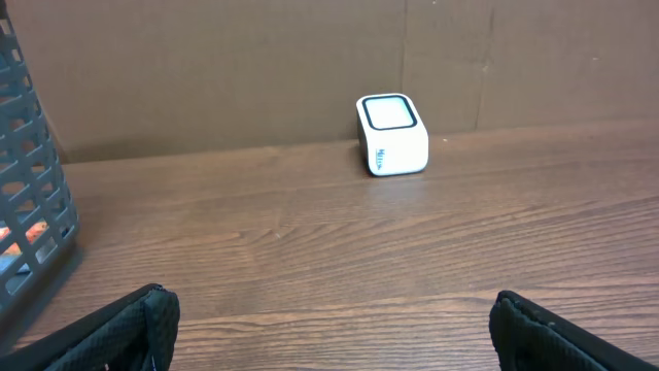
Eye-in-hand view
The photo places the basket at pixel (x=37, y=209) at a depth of 12 inches.
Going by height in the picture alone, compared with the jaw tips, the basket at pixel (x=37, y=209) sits higher.
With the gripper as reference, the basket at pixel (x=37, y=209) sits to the left.
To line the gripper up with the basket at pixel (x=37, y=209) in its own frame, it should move 11 inches to the left and 3 inches down.
